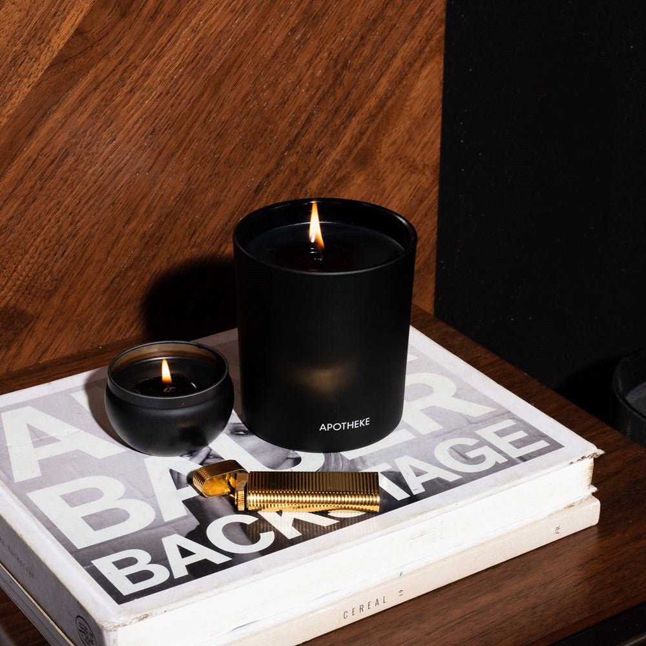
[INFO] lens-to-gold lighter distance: 629 mm.
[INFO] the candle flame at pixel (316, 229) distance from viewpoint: 670 mm.
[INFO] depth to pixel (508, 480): 648 mm.
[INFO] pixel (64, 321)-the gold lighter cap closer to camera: The gold lighter cap.
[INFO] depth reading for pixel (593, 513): 674 mm.
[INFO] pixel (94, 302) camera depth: 798 mm.
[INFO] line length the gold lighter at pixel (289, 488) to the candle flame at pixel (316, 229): 124 mm.
